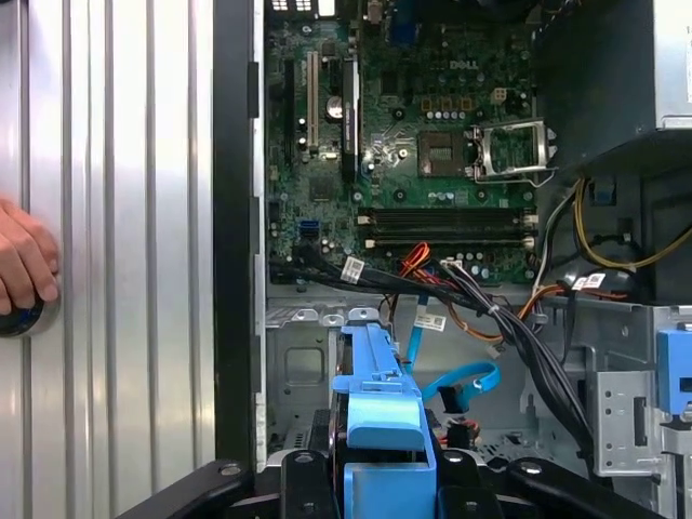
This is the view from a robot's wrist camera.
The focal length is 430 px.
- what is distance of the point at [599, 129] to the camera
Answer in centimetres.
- 30.9 centimetres.
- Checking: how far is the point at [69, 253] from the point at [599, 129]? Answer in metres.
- 0.463 metres.
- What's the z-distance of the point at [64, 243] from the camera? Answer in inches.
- 15.8 inches.
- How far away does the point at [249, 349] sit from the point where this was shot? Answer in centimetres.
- 22.9 centimetres.
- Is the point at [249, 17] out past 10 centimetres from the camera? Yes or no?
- Yes.
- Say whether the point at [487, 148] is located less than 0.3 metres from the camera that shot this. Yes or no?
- No.
